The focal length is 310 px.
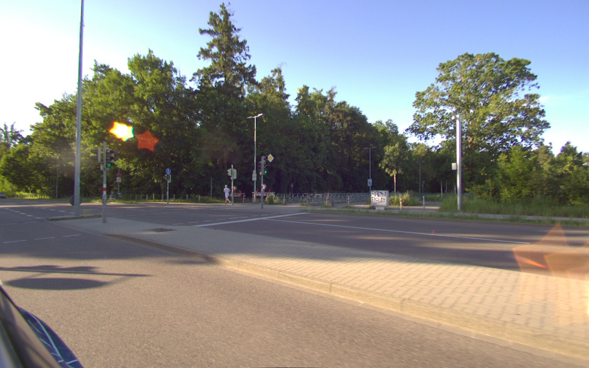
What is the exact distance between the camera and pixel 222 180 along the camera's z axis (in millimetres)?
39574

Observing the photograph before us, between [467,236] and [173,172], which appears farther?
[173,172]

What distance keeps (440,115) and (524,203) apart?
43.2 m

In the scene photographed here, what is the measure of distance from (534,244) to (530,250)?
69cm

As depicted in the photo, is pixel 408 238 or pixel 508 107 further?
pixel 508 107

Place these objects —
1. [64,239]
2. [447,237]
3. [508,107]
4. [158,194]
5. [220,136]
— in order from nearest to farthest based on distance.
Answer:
[447,237], [64,239], [220,136], [158,194], [508,107]

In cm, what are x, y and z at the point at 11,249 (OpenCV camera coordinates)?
(-717, 166, 789)

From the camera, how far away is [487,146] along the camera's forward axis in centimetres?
5136

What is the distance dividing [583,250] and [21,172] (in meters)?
99.9

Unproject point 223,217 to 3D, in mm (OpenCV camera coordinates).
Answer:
(-3501, 1763, 16081)

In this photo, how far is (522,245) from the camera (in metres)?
7.34

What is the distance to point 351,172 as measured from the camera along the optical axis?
7036 centimetres

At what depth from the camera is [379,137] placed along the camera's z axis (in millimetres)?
70000

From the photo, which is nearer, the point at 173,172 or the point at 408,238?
the point at 408,238

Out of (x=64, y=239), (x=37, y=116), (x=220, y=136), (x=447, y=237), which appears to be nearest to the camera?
(x=447, y=237)

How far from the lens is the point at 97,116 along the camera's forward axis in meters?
35.8

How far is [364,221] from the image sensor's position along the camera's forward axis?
1330cm

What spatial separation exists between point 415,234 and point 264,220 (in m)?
6.90

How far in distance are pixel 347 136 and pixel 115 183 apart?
1819 inches

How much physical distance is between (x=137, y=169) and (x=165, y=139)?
488cm

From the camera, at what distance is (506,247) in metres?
7.29

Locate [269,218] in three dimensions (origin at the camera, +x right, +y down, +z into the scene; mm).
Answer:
(-981, 1686, 14987)

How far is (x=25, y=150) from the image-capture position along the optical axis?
78.3 meters
